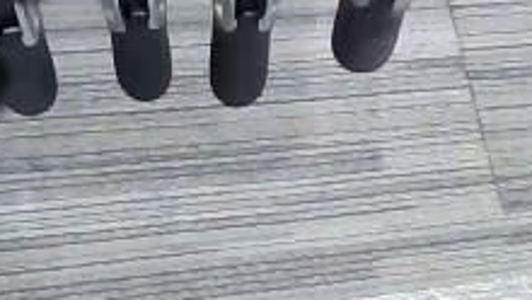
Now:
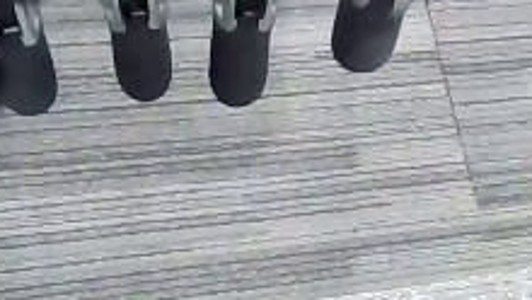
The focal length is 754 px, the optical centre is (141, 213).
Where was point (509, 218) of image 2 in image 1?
out of view
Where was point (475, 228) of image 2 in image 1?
[499, 231]
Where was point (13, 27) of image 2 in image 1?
on the gripper
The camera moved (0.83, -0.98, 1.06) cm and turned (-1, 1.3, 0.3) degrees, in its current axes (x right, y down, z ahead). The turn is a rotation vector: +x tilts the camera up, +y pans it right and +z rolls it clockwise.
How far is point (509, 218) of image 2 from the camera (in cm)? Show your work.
Same point in image 1: out of view, so can't triangulate
Depth by eye ≈ 63.5 cm
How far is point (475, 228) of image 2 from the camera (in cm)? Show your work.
Same point in image 1: (499, 231)
Lens distortion: small
Corrected for the turn = (499, 231) rotated by (1, -1.3, -0.3) degrees = (478, 216)
Disparity in y = 216 - 228 = -12 px
Pixels from centre = 216 - 213 = 3 px
Depth = (focal length * move down - pixels from centre * move ahead) / disparity = (754 * (-0.98) - 3 * 1.06) / (-12) = (-738.92 - 3.18) / (-12) = -742.1 / (-12) = 61.8 cm
